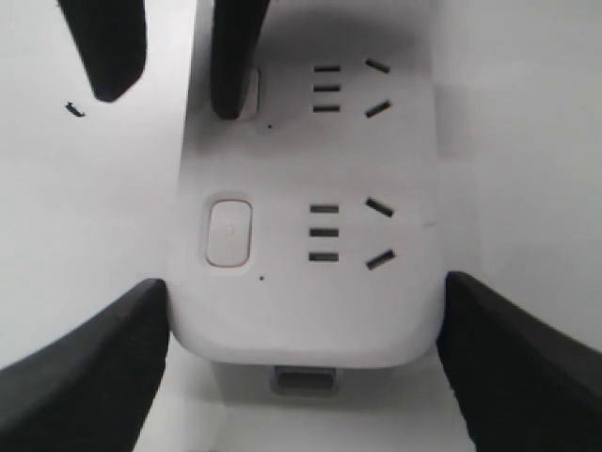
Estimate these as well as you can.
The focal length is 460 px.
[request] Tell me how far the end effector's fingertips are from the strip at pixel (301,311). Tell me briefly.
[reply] Around 1.1 centimeters to the strip at pixel (301,311).
